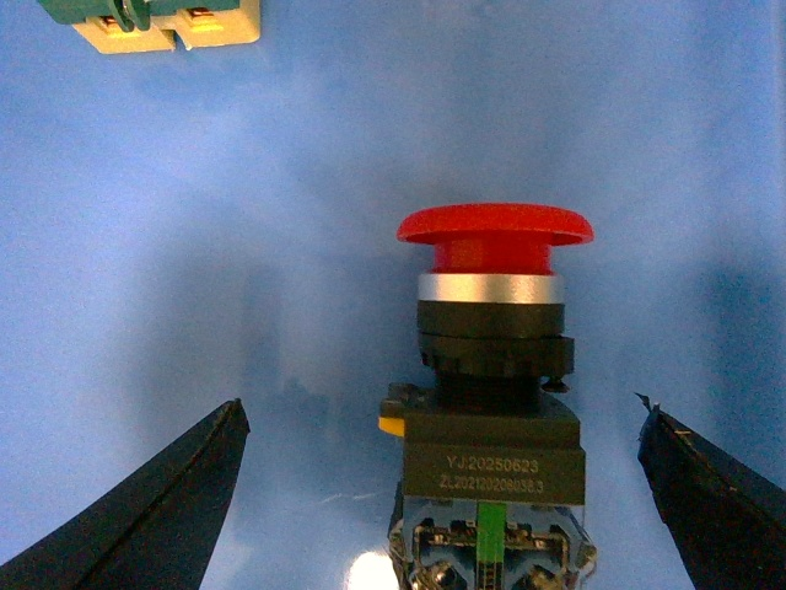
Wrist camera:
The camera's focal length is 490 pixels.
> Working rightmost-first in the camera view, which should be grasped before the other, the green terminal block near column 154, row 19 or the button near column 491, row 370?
the button
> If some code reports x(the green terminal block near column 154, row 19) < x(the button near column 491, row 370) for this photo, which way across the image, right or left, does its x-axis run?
right
